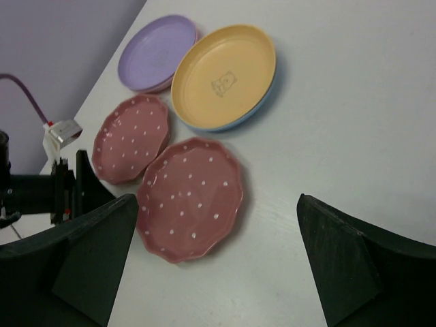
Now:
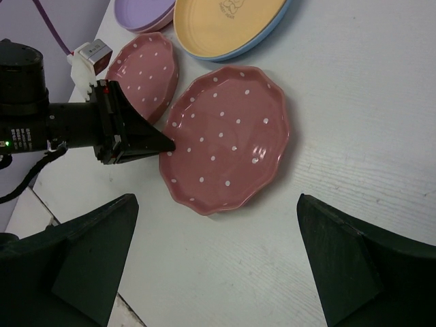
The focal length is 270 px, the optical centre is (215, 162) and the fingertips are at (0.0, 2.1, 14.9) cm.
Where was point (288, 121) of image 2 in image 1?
[242, 186]
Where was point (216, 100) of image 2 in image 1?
[186, 164]
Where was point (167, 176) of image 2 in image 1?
[141, 229]
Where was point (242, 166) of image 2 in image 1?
[205, 220]
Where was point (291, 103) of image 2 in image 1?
[246, 172]
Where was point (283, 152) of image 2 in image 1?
[238, 210]
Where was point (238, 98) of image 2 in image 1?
[203, 164]
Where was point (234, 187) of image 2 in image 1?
[199, 239]
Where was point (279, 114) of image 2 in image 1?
[235, 179]
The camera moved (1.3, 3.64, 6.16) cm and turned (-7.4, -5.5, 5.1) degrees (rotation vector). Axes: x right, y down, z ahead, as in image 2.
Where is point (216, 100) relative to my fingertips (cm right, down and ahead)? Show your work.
Match in image 1: (186, 164)
Lens distortion: small
Corrected for the turn = (186, 164) rotated by (7.4, 5.5, -5.1) degrees = (211, 131)
Disparity in y = 131 - 100 = 31 px
Pixels from centre = 131 - 162 = -31 px
Depth = (focal length · move down - pixels from centre · move ahead) / disparity = (270 · 3.64 - (-31) · 6.16) / 31 = (982.8 - (-190.96)) / 31 = 1173.76 / 31 = 37.9 cm
Right of the camera = (x - centre x) · depth / focal length = (216 - 215) · 37.9 / 270 = 0.1 cm
Down from the camera = (y - centre y) · depth / focal length = (100 - 162) · 37.9 / 270 = -8.7 cm
Offset = (right, down, depth) - fingertips = (0.1, -8.7, 37.9) - (0.0, 2.1, 14.9) = (0.1, -10.8, 23.0) cm
Between the fingers? no
